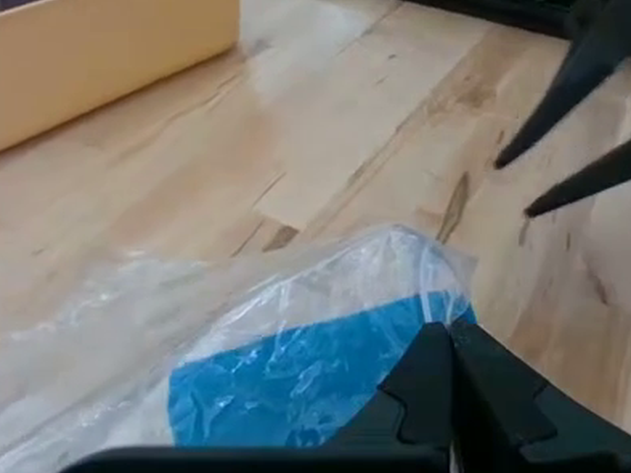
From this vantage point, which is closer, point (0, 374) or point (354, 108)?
point (0, 374)

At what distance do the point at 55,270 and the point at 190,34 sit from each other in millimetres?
200

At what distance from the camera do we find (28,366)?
0.23m

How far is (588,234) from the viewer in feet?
0.88

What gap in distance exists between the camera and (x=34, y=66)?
31.6cm

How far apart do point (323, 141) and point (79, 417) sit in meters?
0.21

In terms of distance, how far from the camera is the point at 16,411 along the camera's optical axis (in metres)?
0.21

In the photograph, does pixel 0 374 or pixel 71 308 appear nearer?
pixel 0 374

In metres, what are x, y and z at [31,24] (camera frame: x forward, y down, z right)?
(0.302, -0.111, -0.147)

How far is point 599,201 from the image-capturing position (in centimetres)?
28.7

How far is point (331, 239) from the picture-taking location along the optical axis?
0.27 metres

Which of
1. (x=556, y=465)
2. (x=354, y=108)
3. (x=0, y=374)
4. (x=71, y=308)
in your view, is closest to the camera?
(x=556, y=465)

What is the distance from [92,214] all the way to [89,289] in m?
0.05

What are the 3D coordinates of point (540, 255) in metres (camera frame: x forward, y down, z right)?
(0.258, 0.010, 0.117)

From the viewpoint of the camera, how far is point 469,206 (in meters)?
0.29

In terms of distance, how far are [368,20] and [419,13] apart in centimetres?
5.1

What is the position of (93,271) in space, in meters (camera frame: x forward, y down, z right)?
(0.263, 0.017, -0.103)

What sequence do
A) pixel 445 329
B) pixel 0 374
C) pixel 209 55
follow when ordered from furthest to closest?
1. pixel 209 55
2. pixel 0 374
3. pixel 445 329

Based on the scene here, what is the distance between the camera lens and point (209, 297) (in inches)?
9.77

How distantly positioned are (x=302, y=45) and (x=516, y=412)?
41.7 centimetres

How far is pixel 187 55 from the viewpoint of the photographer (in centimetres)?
39.2

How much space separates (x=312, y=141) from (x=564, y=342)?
0.644ft

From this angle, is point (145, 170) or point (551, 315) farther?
point (145, 170)
